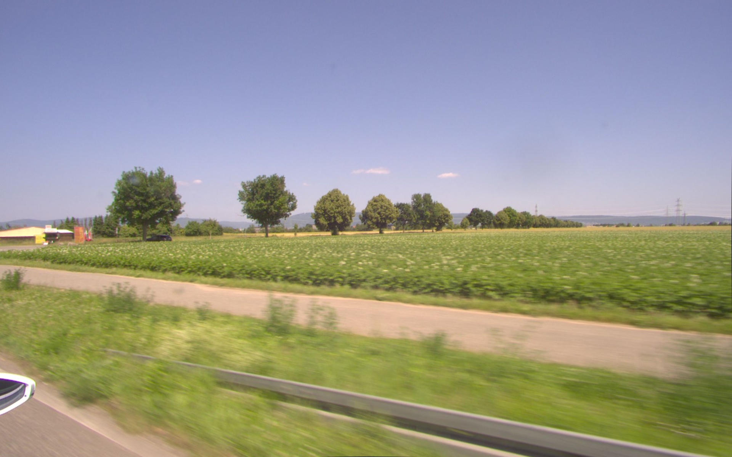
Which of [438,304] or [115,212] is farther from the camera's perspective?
[115,212]

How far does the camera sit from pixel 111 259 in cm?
1944

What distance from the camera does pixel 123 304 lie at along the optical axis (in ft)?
23.9

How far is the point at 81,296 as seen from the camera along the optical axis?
8893mm

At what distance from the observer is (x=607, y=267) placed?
12.0 m

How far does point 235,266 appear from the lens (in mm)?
14710

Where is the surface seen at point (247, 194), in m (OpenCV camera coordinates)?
(-23.51, -7.84, 74.07)

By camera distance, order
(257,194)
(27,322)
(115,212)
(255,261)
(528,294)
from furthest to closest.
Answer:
(257,194), (115,212), (255,261), (528,294), (27,322)

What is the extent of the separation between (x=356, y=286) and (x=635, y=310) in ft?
23.8

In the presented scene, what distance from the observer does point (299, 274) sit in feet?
42.4

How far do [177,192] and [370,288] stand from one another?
57.3m

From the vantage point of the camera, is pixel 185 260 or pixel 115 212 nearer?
pixel 185 260

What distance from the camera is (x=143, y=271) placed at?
15.6 m

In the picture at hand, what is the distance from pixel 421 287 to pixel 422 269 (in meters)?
2.15

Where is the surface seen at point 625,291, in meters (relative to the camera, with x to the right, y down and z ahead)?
(5.72, 1.20, 8.28)

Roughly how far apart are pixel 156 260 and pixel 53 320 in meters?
12.1

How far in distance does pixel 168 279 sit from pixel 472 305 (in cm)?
1135

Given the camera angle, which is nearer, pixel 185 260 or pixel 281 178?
pixel 185 260

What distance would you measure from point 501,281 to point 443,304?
2143 mm

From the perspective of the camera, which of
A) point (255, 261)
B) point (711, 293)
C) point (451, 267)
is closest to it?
point (711, 293)

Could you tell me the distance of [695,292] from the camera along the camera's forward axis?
7.65 meters

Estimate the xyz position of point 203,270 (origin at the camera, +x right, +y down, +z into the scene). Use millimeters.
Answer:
(-6937, 1431, 15870)

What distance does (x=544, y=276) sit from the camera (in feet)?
35.0
